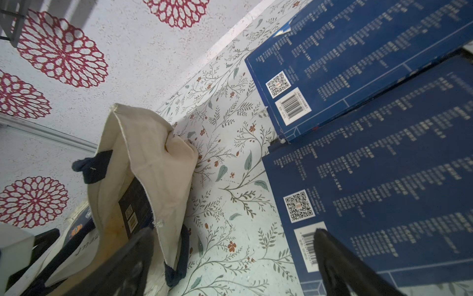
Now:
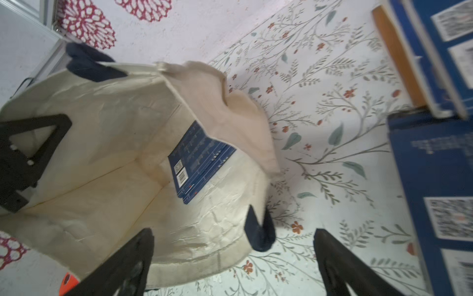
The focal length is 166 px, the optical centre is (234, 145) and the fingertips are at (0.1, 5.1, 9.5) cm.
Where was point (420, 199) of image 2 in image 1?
[282, 199]
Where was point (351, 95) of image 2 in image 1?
[253, 129]
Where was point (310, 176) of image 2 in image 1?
[236, 199]
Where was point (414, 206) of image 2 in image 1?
[279, 205]
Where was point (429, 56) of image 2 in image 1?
[270, 106]
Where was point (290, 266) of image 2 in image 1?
[231, 283]
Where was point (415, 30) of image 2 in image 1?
[262, 91]
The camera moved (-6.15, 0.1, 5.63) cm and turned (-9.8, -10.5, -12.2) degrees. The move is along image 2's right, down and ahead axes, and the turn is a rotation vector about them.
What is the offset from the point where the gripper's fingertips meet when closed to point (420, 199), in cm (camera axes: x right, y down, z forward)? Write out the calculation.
Match in image 1: (282, 199)
Lens distortion: small
Corrected for the turn = (282, 199) rotated by (9.8, 10.5, 12.2) degrees = (304, 184)
Disparity in x = 304 − 420 = -116 px
Pixels from centre = 304 − 234 = 70 px
Depth = (focal length × move right − pixels from centre × move ahead) / disparity = (166 × (-6.15) − 70 × 5.63) / (-116) = (-1020.9 − 394.1) / (-116) = -1415 / (-116) = 12.2 cm
Right of the camera ≈ 13.7 cm
Down from the camera ≈ 3.7 cm
Offset = (right, down, depth) − fingertips = (13.7, 3.7, 12.2) − (0.1, 5.1, 9.5) = (13.6, -1.4, 2.7) cm
Would the fingertips close on that exact spot? no
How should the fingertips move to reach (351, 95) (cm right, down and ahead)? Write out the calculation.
Match in image 1: (253, 129)
Lens distortion: small
Corrected for the turn = (253, 129) rotated by (9.8, 10.5, 12.2) degrees = (292, 107)
Disparity in x = 292 − 351 = -59 px
Pixels from centre = 292 − 234 = 58 px
Depth = (focal length × move right − pixels from centre × move ahead) / disparity = (166 × (-6.15) − 58 × 5.63) / (-59) = (-1020.9 − 326.54) / (-59) = -1347.44 / (-59) = 22.8 cm
Right of the camera ≈ 16.1 cm
Down from the camera ≈ -6.3 cm
Offset = (right, down, depth) − fingertips = (16.1, -6.3, 22.8) − (0.1, 5.1, 9.5) = (16.0, -11.4, 13.3) cm
Would the fingertips close on that exact spot? no
